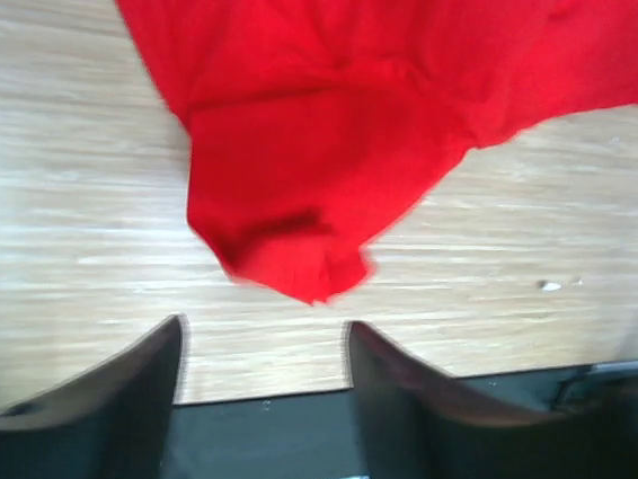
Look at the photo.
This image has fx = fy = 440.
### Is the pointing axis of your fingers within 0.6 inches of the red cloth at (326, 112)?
No.

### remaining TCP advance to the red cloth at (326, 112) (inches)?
6.0 inches or so.

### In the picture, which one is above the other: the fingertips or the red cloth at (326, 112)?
In the picture, the red cloth at (326, 112) is above the fingertips.

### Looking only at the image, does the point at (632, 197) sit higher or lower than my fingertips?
In the image, the point at (632, 197) appears higher than the fingertips.

